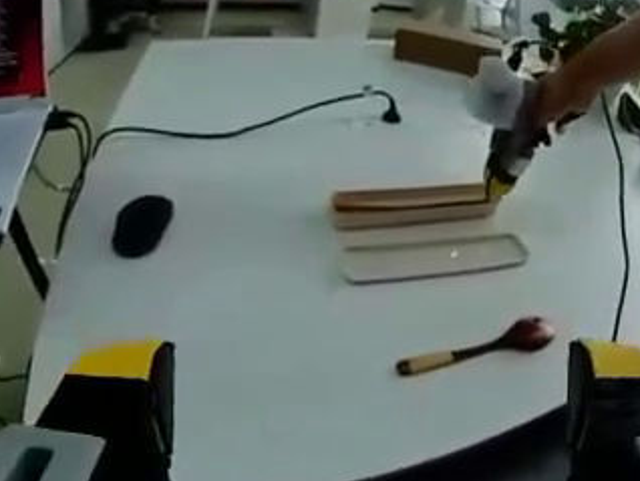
[request] Which is further into the scene, the case at (413, 204) or the spoon at (480, 349)?
[reply] case
[request] Estimate the depth separation of the black mouse at (141, 224) relative to the white table at (242, 329). Report lengths in centimeters.
[reply] 7.0
[request] What depth does the camera see the lid at (433, 258) at, in centimeters?
[reply] 50.1
[request] Guess how far the spot at (296, 242) is from the lens. Report lengths in centimeters.
[reply] 51.3
